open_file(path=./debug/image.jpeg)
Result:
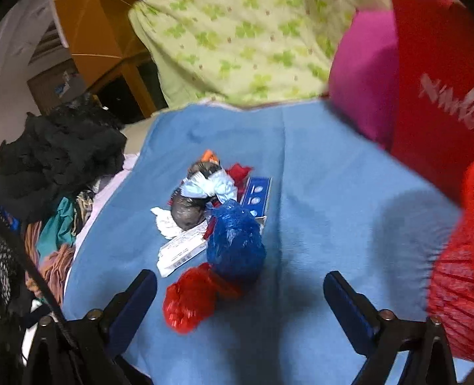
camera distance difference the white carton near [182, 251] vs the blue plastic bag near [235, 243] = 8.8 centimetres
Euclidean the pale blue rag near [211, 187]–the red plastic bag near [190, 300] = 14.9 centimetres
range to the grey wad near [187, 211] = 29.0 centimetres
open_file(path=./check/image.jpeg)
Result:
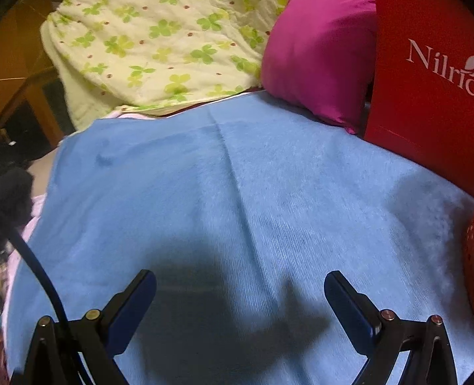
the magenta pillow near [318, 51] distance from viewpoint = 27.0 centimetres
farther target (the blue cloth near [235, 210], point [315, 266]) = The blue cloth near [235, 210]
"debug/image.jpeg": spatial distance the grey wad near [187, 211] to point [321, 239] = 19.0 centimetres
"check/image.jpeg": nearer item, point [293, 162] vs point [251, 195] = Point [251, 195]
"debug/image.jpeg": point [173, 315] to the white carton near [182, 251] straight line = 10.4 centimetres
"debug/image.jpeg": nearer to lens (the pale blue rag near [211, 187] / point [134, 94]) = The pale blue rag near [211, 187]
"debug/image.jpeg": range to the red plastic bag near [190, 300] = 19.7 centimetres
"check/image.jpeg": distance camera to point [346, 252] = 15.8 centimetres
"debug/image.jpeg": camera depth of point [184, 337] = 19.8 centimetres
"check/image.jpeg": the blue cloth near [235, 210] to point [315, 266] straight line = 10.0 centimetres
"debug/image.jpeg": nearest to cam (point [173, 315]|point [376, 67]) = Point [173, 315]
